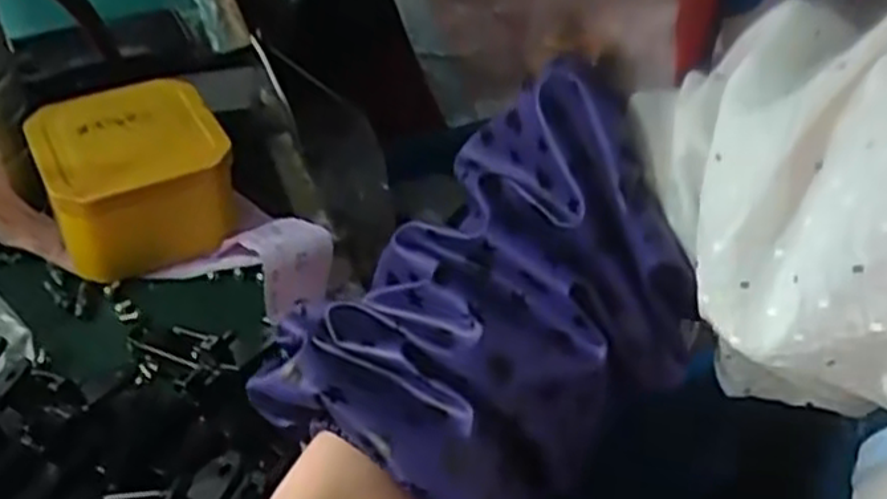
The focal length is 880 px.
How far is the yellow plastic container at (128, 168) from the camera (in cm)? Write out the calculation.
Edge pixels: (47, 199), (231, 141)
Real span: about 11.3 cm
Span in pixels = sqrt((231 - 47)^2 + (199 - 141)^2) = 193 px
Distance = focal length * real span / span in pixels = 880 * 11.3 / 193 = 51.5 cm
